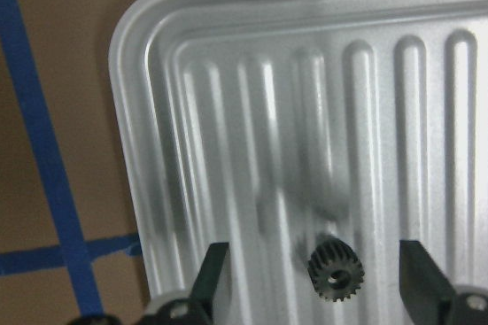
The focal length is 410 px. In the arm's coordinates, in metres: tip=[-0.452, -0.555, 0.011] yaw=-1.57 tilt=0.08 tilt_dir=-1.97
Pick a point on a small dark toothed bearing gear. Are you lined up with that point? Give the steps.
Small dark toothed bearing gear: at (336, 271)
Where the gripper would land: (308, 242)
Error right in the picture ≈ 0.011 m
Error up in the picture ≈ -0.009 m
Picture right, in the arm's axes = (cos(yaw), sin(yaw)) = (cos(-1.57), sin(-1.57)) = (0.001, -1.000)
Picture up, in the arm's axes = (-sin(yaw), cos(yaw)) = (1.000, 0.001)
Move = error right * picture right + error up * picture up = 0.011 * (0.001, -1.000) + (-0.009) * (1.000, 0.001) = (-0.009, -0.011) m
Target = tip + move = (-0.452, -0.555) + (-0.009, -0.011) = (-0.461, -0.566) m
Length of the move = sqrt((-0.009)^2 + (-0.011)^2) = 0.014 m
Lined up (within 0.02 m)? 0.014 < 0.02, so yes
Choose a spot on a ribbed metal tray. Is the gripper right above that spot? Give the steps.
Ribbed metal tray: at (371, 105)
Where the gripper would land: (308, 242)
Error right in the picture ≈ 0.026 m
Error up in the picture ≈ 0.059 m
Picture right, in the arm's axes = (cos(yaw), sin(yaw)) = (cos(-1.57), sin(-1.57)) = (0.001, -1.000)
Picture up, in the arm's axes = (-sin(yaw), cos(yaw)) = (1.000, 0.001)
Move = error right * picture right + error up * picture up = 0.026 * (0.001, -1.000) + 0.059 * (1.000, 0.001) = (0.059, -0.026) m
Target = tip + move = (-0.452, -0.555) + (0.059, -0.026) = (-0.393, -0.581) m
Length of the move = sqrt(0.059^2 + (-0.026)^2) = 0.064 m
Lined up (within 0.02 m)? 0.064 >= 0.02, so no
